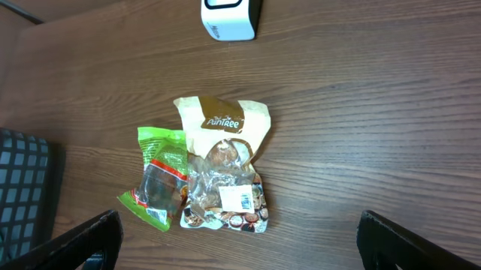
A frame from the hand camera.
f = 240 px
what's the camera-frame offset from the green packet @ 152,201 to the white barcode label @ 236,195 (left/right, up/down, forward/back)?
0.139m right, 0.024m up and 0.053m back
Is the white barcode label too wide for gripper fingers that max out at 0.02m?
Yes
